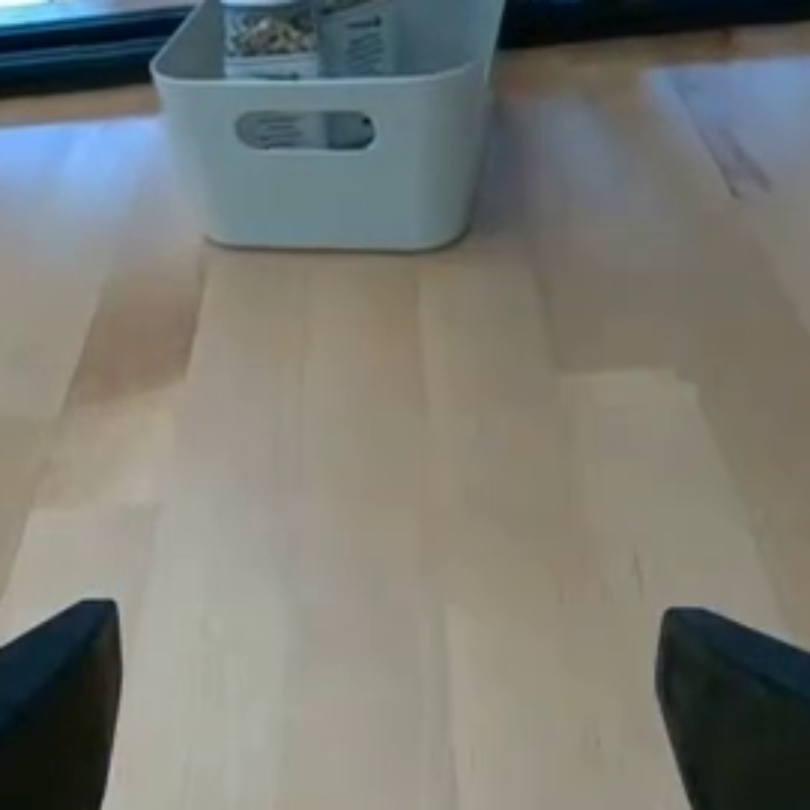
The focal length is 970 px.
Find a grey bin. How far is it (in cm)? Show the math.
Pixel: (378, 198)
Endpoints: (162, 110), (488, 110)
Size in the image = 488 - 162 = 326 px
Real size: about 13.1 cm
Distance from the camera = focal length * real size / size in the image = 970 * 13.1 / 326 = 39.0 cm
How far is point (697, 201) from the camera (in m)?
0.42
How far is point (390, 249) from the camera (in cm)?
41.8
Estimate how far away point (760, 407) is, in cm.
32.9
